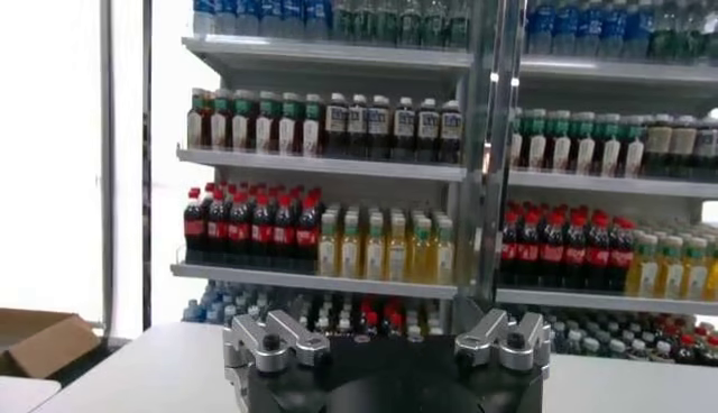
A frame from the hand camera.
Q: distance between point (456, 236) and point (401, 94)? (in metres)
0.570 m
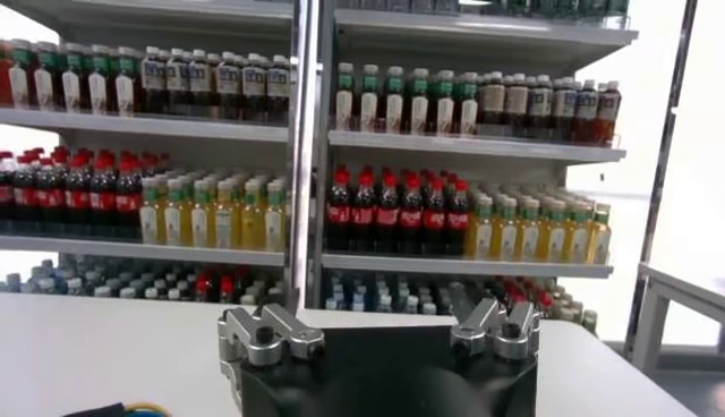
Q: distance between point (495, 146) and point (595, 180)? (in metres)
0.667 m
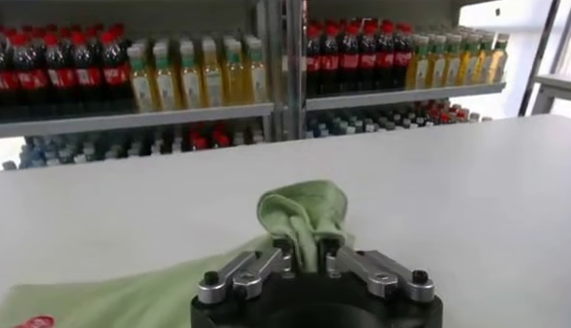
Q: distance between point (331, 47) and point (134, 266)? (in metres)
0.975 m
